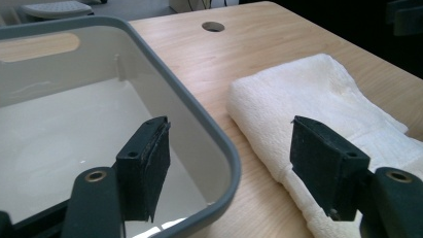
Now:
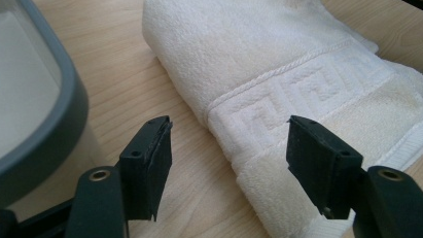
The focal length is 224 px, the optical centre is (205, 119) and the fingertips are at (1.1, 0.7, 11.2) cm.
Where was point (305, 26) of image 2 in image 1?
[349, 110]
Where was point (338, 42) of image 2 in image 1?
[375, 124]
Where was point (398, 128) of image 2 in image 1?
out of view
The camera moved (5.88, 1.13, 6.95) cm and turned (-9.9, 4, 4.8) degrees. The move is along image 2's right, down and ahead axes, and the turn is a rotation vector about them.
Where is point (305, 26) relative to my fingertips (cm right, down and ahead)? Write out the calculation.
Same point in image 1: (349, 110)
Lens distortion: small
Without the rotation = (349, 110) rotated by (9.9, -4, -4.8) degrees = (328, 60)
Parallax in y = 60 − 26 = 34 px
Pixels from centre = 60 − 119 = -59 px
Depth = (focal length × move down − pixels from centre × move ahead) / parallax = (224 × 1.13 − (-59) × 6.95) / 34 = (253.12 − (-410.05)) / 34 = 663.17 / 34 = 19.5 cm
Right of the camera = (x − centre x) × depth / focal length = (305 − 205) × 19.5 / 224 = 8.7 cm
Down from the camera = (y − centre y) × depth / focal length = (26 − 119) × 19.5 / 224 = -8.1 cm
Offset = (right, down, depth) − fingertips = (8.7, -8.1, 19.5) − (1.1, 0.7, 11.2) = (7.6, -8.8, 8.3) cm
Between the fingers? no
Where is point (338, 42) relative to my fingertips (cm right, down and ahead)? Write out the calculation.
Same point in image 1: (375, 124)
Lens distortion: small
Without the rotation = (375, 124) rotated by (9.9, -4, -4.8) degrees = (352, 73)
Parallax in y = 73 − 42 = 31 px
Pixels from centre = 73 − 119 = -46 px
Depth = (focal length × move down − pixels from centre × move ahead) / parallax = (224 × 1.13 − (-46) × 6.95) / 31 = (253.12 − (-319.7)) / 31 = 572.82 / 31 = 18.5 cm
Right of the camera = (x − centre x) × depth / focal length = (338 − 205) × 18.5 / 224 = 11.0 cm
Down from the camera = (y − centre y) × depth / focal length = (42 − 119) × 18.5 / 224 = -6.4 cm
Offset = (right, down, depth) − fingertips = (11.0, -6.4, 18.5) − (1.1, 0.7, 11.2) = (9.9, -7.1, 7.3) cm
Between the fingers? no
